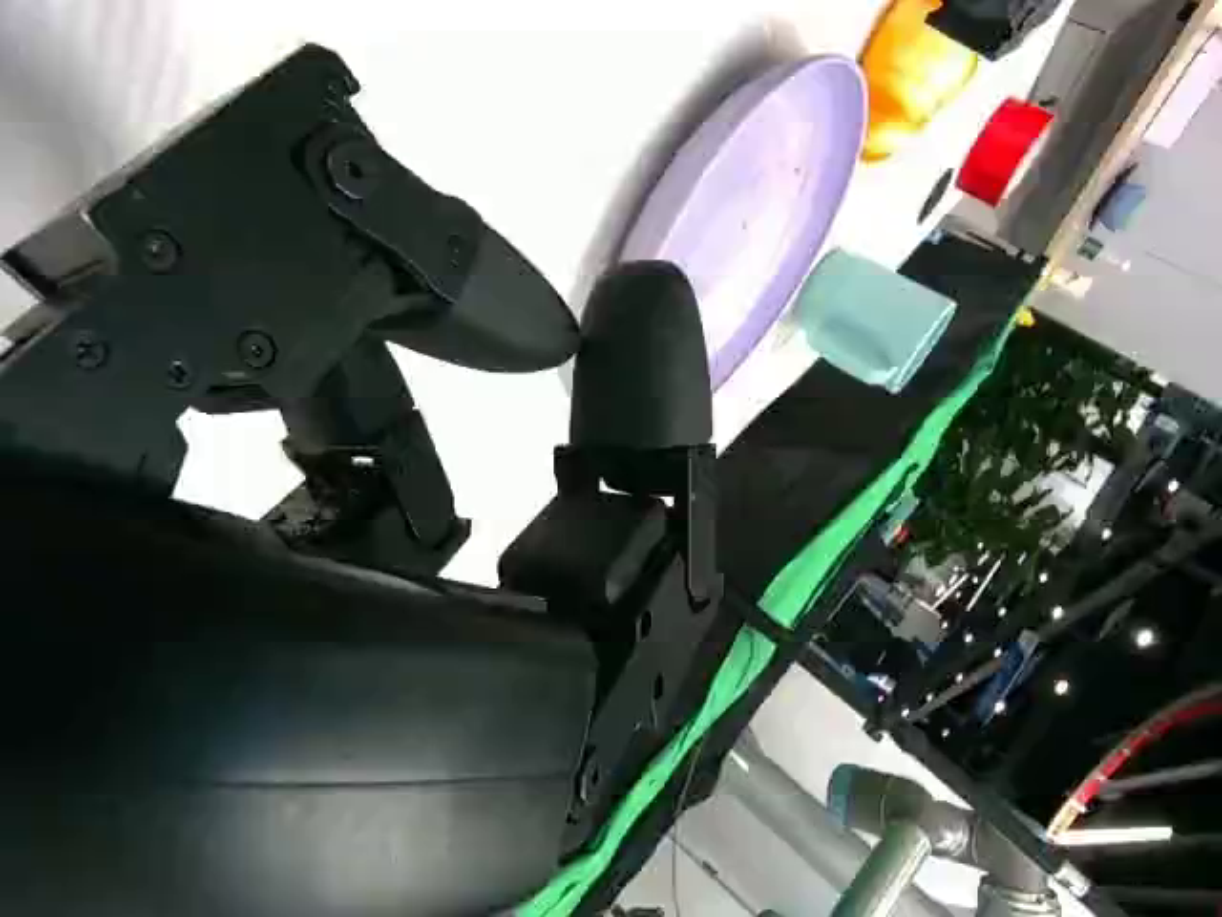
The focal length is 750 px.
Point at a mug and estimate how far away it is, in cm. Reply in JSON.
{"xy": [871, 316], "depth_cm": 52.5}
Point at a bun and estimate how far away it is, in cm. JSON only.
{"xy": [905, 69], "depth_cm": 37.9}
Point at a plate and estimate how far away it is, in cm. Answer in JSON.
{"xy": [764, 191], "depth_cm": 37.7}
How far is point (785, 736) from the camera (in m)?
1.689
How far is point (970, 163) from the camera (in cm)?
72.4
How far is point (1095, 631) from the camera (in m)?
4.475
